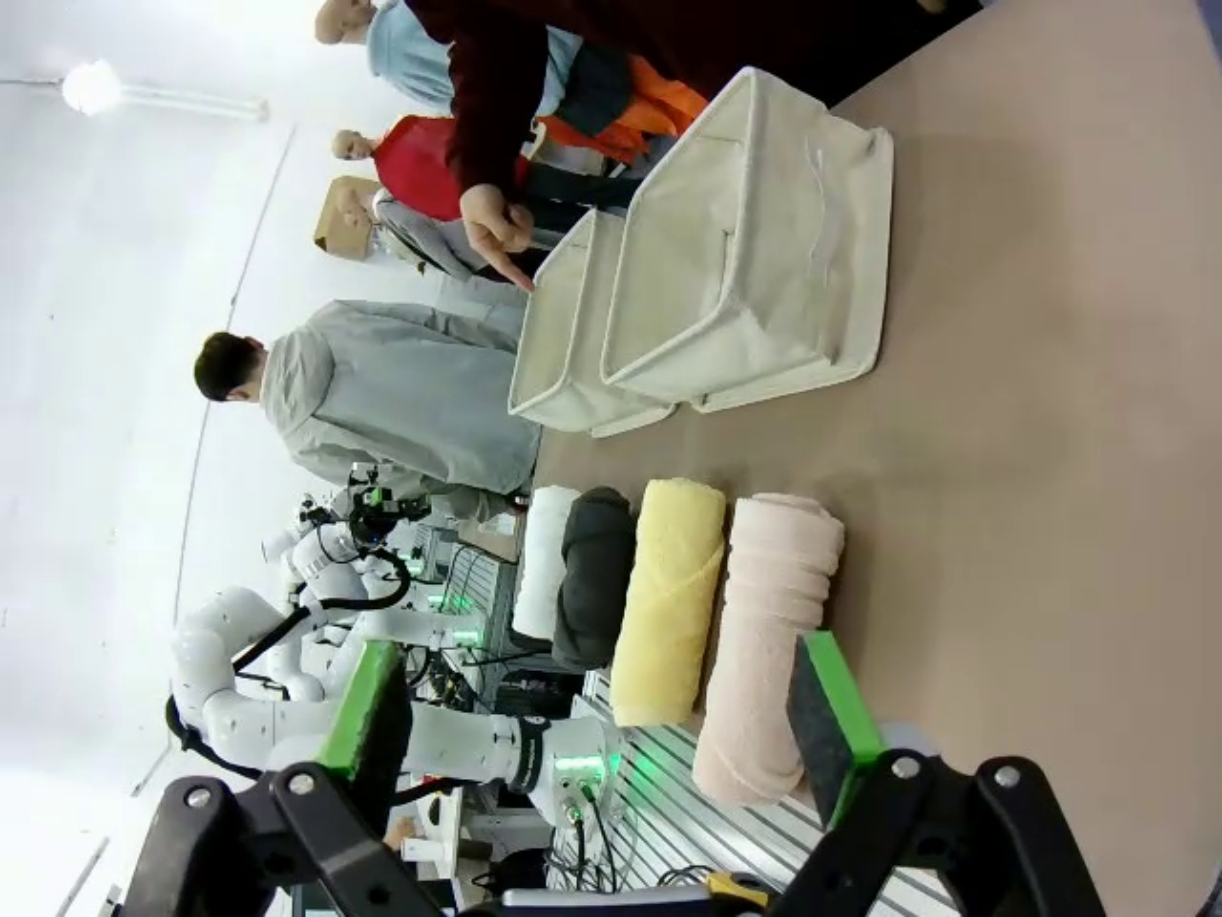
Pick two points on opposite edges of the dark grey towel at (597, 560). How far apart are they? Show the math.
Real size ≈ 21.3 cm
Edge pixels: (587, 670), (604, 487)
Size in pixels = √((604 - 587)² + (670 - 487)²) = 184 px
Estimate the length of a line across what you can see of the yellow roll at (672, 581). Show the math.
Real size ≈ 21.8 cm
Edge pixels: (647, 724), (691, 481)
Size in pixels = √((691 - 647)² + (724 - 481)²) = 247 px
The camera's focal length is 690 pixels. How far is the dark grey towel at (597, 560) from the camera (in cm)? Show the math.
Distance = focal length · real size / size in pixels = 690 · 21.3 / 184 = 79.9 cm
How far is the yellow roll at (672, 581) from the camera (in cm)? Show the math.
Distance = focal length · real size / size in pixels = 690 · 21.8 / 247 = 60.9 cm
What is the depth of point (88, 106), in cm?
356.3
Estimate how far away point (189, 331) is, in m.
4.240
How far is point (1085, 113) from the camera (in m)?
0.311
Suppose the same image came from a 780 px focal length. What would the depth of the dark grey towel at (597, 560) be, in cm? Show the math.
Distance = focal length · real size / size in pixels = 780 · 21.3 / 184 = 90.3 cm
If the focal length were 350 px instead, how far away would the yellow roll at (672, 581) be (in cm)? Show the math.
Distance = focal length · real size / size in pixels = 350 · 21.8 / 247 = 30.9 cm
